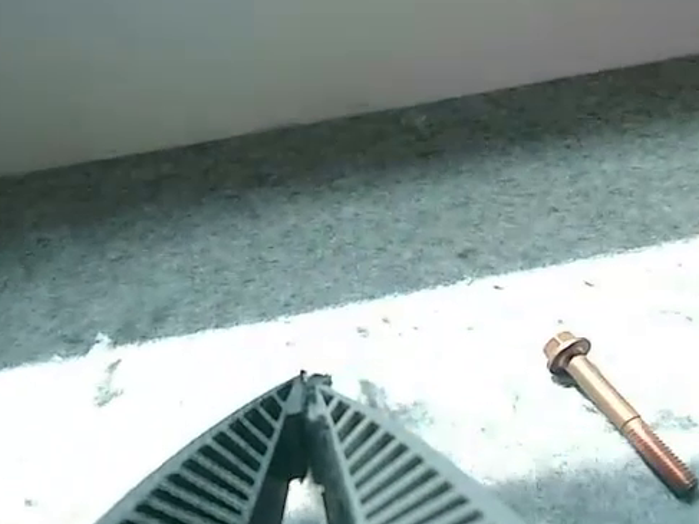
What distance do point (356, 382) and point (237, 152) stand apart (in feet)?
0.747

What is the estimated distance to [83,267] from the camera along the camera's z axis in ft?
1.191

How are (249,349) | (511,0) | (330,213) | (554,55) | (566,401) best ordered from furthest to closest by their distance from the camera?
(554,55) > (511,0) > (330,213) > (249,349) > (566,401)

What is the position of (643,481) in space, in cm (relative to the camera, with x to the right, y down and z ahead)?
(10.5, 7.8, 22.9)

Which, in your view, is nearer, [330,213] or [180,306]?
[180,306]

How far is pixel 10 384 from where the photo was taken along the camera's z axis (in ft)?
0.982

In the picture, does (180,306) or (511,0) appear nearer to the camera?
(180,306)

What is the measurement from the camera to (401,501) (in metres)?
0.095

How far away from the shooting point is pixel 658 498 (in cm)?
22.3

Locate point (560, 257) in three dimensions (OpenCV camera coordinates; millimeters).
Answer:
(106, -2, 328)

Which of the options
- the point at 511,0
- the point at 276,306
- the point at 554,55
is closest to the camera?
the point at 276,306

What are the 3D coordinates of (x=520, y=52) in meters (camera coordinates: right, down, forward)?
(0.120, -0.147, 0.463)

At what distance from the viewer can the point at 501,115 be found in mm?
448

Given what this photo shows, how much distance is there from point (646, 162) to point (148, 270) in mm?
293

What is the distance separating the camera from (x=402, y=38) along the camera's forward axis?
0.443 metres

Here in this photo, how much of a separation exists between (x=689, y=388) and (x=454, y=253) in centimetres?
12.7

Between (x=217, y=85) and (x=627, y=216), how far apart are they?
0.272m

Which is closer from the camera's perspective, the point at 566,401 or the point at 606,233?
the point at 566,401

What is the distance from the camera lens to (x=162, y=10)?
0.408 meters

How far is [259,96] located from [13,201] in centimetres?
17.7

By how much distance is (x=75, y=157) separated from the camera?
0.457 meters

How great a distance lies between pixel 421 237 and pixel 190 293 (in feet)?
0.415

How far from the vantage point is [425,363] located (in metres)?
0.282
